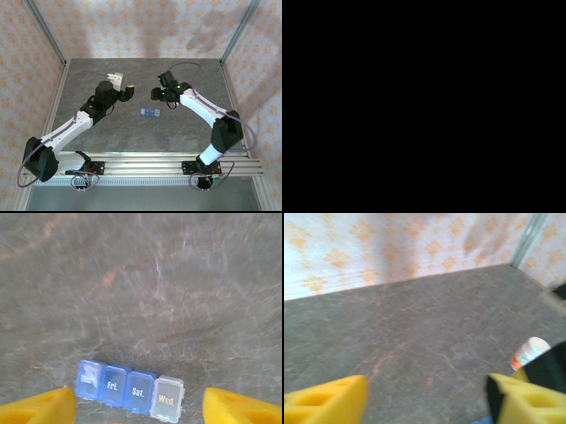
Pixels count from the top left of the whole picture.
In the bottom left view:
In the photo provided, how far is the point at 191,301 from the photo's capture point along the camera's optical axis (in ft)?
0.731

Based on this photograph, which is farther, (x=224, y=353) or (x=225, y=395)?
(x=224, y=353)

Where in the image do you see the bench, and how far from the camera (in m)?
(152, 272), 0.235 m

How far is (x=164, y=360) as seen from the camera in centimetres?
22.7

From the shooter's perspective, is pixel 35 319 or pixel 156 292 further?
pixel 35 319

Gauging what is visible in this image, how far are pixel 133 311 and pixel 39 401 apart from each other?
0.559ft

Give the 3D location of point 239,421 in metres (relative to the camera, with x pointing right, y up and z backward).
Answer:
(0.030, -0.032, -0.064)

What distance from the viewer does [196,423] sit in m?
0.216

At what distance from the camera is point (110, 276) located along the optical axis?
0.249m

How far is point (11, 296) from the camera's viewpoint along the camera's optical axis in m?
0.285

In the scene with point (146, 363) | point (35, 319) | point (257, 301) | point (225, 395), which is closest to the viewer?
point (225, 395)

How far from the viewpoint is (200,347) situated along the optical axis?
21.8 cm

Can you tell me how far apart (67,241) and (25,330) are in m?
0.130

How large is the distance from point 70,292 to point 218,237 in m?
0.183

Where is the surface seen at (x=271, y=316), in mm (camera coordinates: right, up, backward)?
(126, 2, -203)

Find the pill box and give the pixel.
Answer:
[129, 390]

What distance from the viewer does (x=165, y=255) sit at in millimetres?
232

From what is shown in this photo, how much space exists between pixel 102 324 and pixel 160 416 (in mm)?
118

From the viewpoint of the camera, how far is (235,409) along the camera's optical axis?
2.79 inches
